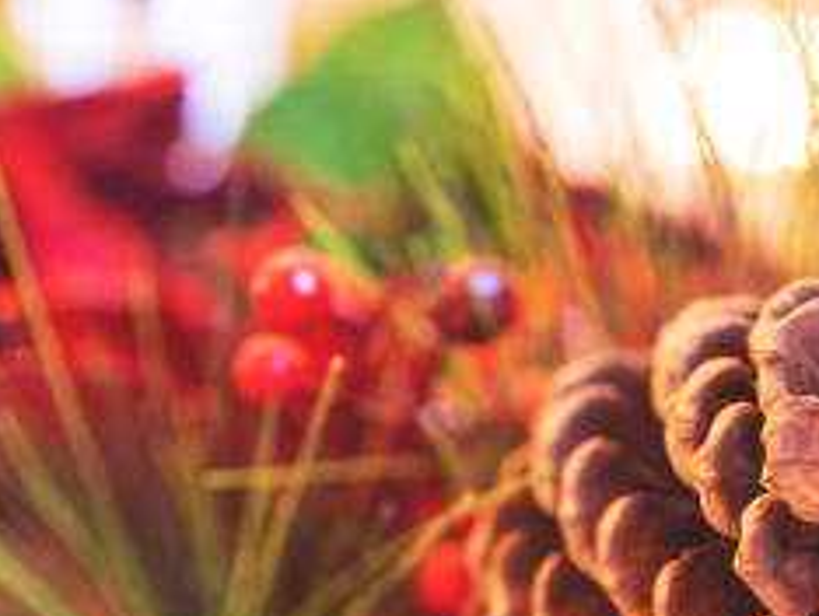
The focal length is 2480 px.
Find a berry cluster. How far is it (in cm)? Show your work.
Pixel: (372, 362)
Opposite edges: (302, 246), (470, 596)
Apparent size = sqrt((470 - 302)**2 + (596 - 246)**2) = 388 px
Actual size ~ 3.6 cm
Distance from the camera = focal length * actual size / apparent size = 2480 * 3.6 / 388 = 23.0 cm
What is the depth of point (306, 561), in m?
0.249
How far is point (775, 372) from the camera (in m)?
0.191
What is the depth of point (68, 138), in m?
0.294
